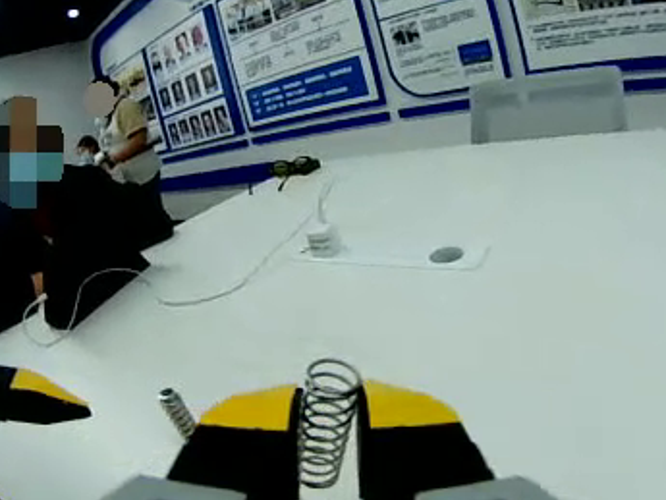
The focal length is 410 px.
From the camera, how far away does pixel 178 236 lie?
0.848 meters

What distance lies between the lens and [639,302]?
0.275m

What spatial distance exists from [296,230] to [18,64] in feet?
15.576

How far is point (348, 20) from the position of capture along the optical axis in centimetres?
211.8

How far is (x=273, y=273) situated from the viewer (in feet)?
1.793

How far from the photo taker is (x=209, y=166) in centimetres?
345.9

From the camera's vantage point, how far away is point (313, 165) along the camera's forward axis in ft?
3.711

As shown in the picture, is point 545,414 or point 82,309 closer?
point 545,414

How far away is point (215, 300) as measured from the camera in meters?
0.508

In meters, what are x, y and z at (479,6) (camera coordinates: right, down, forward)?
(0.757, -1.207, 1.689)

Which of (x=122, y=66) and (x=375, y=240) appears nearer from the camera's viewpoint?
(x=375, y=240)

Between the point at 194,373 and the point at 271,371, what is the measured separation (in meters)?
0.081

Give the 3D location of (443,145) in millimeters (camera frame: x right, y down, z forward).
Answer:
(634, -587, 2212)

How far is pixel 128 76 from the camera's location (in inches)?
141.49

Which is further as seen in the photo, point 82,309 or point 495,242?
point 82,309

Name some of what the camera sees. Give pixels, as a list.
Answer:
- seated person [37, 226]

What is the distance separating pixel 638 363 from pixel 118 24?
464.9 cm

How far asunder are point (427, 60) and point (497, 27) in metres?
0.441
